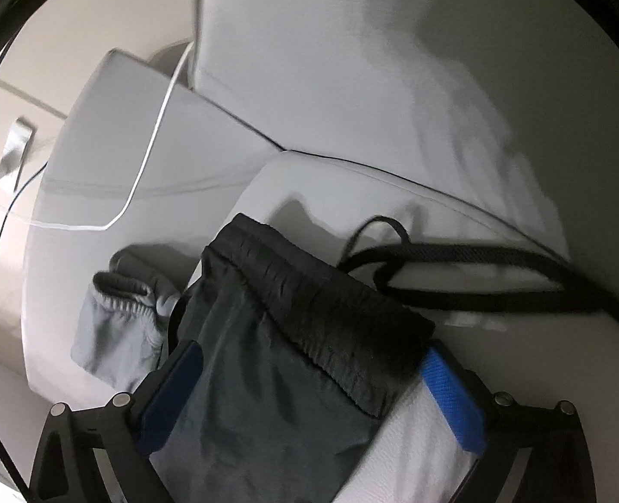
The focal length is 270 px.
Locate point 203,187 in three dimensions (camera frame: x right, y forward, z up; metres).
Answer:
(-0.184, 0.430, 0.113)

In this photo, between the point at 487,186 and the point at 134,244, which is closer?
the point at 487,186

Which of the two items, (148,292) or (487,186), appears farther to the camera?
(148,292)

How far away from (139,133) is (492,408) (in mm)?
513

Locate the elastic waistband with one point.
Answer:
(315, 318)

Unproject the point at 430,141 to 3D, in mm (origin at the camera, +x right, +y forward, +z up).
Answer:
(70, 133, 64)

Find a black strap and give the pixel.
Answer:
[483, 301]

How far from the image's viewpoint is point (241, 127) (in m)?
0.42

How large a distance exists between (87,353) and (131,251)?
0.23m

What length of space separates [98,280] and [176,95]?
1.112ft

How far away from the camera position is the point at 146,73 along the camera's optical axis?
0.31m

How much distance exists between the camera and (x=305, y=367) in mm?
126

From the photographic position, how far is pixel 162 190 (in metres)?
0.40

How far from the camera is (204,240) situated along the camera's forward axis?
0.47 metres

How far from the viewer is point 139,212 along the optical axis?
398 millimetres

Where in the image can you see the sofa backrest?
(355, 80)

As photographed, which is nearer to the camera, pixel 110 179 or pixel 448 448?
pixel 448 448

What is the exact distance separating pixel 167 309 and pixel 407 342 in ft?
1.30

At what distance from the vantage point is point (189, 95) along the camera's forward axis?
36.1 cm

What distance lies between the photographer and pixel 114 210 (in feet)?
1.23
